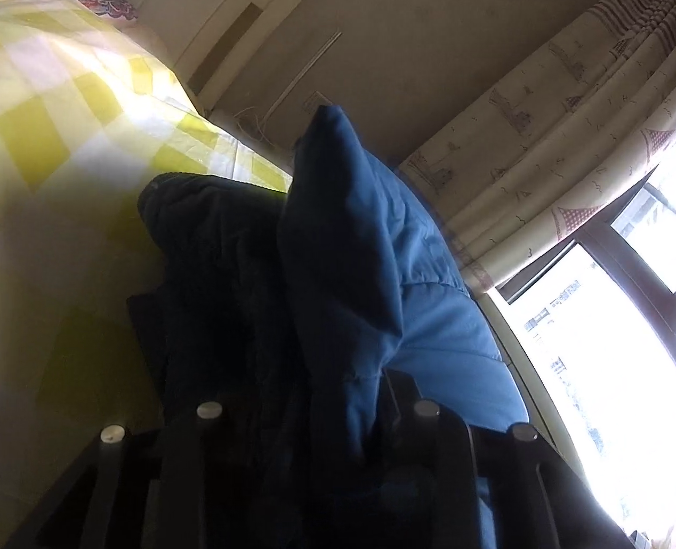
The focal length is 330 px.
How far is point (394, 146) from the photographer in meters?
1.237

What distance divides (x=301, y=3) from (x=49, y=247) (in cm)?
109.2

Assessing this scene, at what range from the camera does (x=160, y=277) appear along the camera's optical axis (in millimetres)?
181

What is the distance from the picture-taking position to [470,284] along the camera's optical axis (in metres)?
0.771

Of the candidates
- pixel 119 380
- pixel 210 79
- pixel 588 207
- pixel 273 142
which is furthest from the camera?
pixel 273 142

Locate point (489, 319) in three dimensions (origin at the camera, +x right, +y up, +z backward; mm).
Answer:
(378, -111, -756)

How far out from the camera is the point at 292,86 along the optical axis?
37.11 inches

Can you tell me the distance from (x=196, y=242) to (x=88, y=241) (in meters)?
0.082

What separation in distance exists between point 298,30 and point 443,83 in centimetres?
58.6

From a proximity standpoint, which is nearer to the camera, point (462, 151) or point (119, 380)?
point (119, 380)

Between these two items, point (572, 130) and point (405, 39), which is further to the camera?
point (405, 39)

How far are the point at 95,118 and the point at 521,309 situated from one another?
1320 mm

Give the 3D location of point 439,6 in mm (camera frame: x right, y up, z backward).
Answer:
(392, 970, -864)

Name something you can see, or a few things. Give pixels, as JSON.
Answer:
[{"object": "jacket", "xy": [345, 247]}]

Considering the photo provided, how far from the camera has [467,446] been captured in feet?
0.209

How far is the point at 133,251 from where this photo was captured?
17.6cm

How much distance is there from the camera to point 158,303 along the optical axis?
0.153 meters

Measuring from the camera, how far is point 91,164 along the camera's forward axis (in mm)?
184
